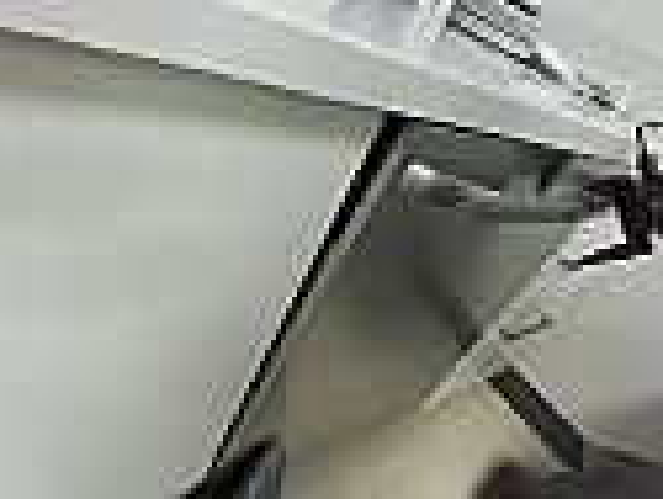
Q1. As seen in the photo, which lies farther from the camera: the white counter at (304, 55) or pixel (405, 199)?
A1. pixel (405, 199)

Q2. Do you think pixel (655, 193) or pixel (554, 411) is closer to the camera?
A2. pixel (655, 193)

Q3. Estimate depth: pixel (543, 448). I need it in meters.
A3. 1.422m

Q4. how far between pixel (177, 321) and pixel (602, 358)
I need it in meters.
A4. 1.263m

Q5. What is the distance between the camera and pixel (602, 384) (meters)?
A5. 1.318m

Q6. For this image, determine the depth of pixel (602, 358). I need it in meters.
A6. 1.312m

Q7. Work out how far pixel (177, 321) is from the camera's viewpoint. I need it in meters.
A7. 0.456m

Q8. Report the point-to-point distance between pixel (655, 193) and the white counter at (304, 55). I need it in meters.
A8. 0.584m

